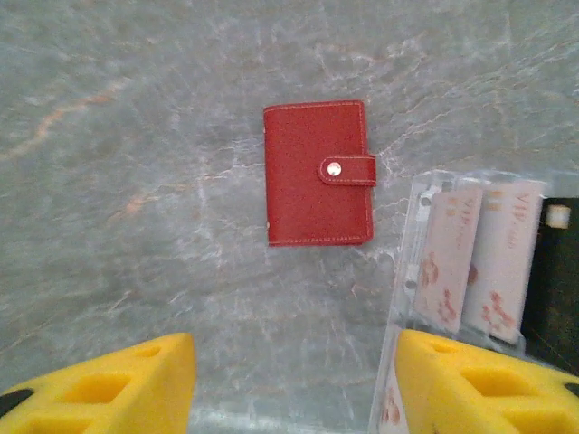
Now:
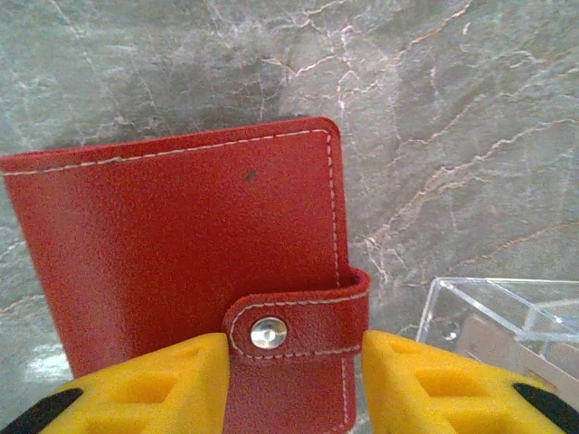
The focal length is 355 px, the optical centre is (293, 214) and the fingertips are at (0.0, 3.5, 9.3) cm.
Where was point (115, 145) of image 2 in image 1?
[294, 103]
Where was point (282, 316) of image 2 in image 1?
[339, 162]
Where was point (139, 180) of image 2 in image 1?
[299, 114]
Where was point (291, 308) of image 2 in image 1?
[343, 158]
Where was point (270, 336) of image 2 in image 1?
[334, 170]
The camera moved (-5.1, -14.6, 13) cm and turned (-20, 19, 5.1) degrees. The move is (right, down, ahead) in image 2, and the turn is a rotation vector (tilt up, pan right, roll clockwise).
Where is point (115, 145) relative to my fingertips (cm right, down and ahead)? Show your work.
In image 1: (294, 103)
Lens distortion: small
With the camera's turn undone = (294, 103) rotated by (20, -19, -5.1) degrees = (138, -66)
Disparity in y = -66 − 145 = -211 px
Pixels from centre = -66 − 214 = -280 px
Depth = (focal length × move down − pixels from centre × move ahead) / disparity = (355 × (-14.6) − (-280) × 13) / (-211) = (-5183 − (-3640)) / (-211) = -1543 / (-211) = 7.3 cm
Right of the camera = (x − centre x) × depth / focal length = (115 − 293) × 7.3 / 355 = -3.7 cm
Down from the camera = (y − centre y) × depth / focal length = (145 − 214) × 7.3 / 355 = -1.4 cm
Offset = (right, down, depth) − fingertips = (-3.7, -1.4, 7.3) − (0.0, 3.5, 9.3) = (-3.7, -4.9, -2.0) cm
Between the fingers? no
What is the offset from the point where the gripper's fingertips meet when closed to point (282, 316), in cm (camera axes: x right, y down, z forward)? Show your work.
In image 1: (339, 162)
Lens distortion: small
With the camera's turn undone = (339, 162) rotated by (20, -19, -5.1) degrees = (205, 21)
Disparity in y = 21 − 316 = -295 px
Pixels from centre = 21 − 214 = -193 px
Depth = (focal length × move down − pixels from centre × move ahead) / disparity = (355 × (-14.6) − (-193) × 13) / (-295) = (-5183 − (-2509)) / (-295) = -2674 / (-295) = 9.1 cm
Right of the camera = (x − centre x) × depth / focal length = (282 − 293) × 9.1 / 355 = -0.3 cm
Down from the camera = (y − centre y) × depth / focal length = (316 − 214) × 9.1 / 355 = 2.6 cm
Offset = (right, down, depth) − fingertips = (-0.3, 2.6, 9.1) − (0.0, 3.5, 9.3) = (-0.3, -0.9, -0.2) cm
Between the fingers? yes
